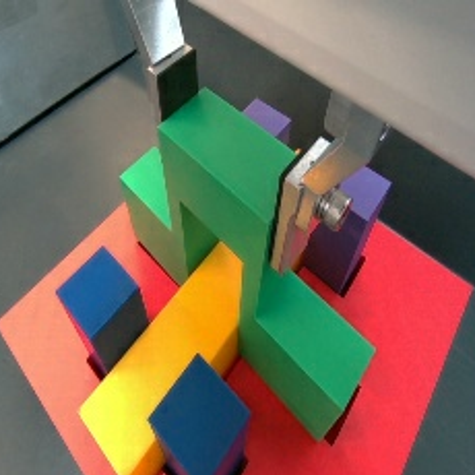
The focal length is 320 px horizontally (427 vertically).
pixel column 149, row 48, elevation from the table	17 centimeters
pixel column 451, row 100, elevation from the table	21 centimeters
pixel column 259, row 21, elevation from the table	20 centimeters
